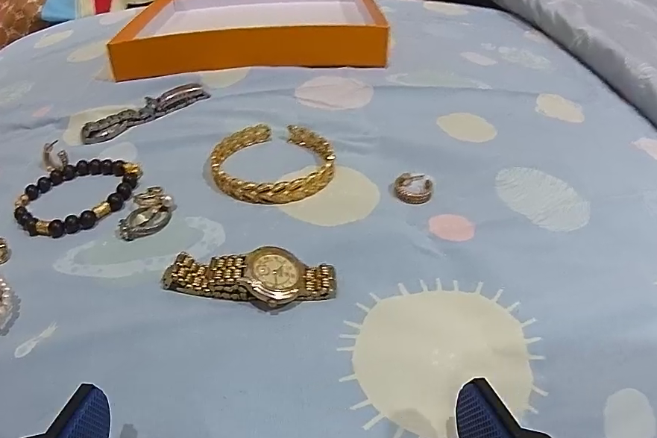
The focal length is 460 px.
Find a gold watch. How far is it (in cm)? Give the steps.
Position in the image: (267, 276)
Edge pixels: (175, 261), (334, 287)
Apparent size = √((334 - 175)² + (287 - 261)²) = 161 px
Actual size ≈ 6.0 cm
Distance from the camera = focal length · actual size / apparent size = 460 · 6.0 / 161 = 17.1 cm
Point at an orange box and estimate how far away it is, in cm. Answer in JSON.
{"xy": [329, 30], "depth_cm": 28.9}
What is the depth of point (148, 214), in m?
0.198
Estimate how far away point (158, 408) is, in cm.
13.6
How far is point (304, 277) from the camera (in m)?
0.165
